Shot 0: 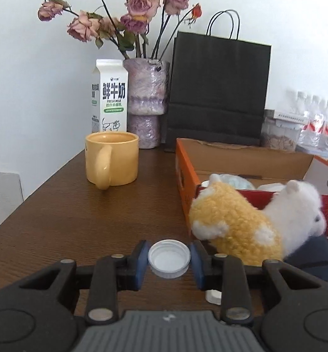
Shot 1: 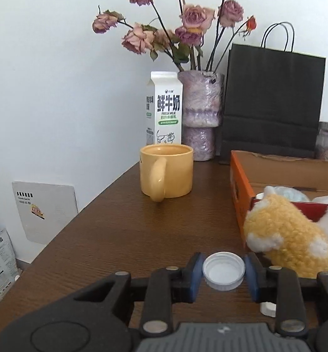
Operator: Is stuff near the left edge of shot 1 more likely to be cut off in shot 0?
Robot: Yes.
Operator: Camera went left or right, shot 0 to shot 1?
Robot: Left.
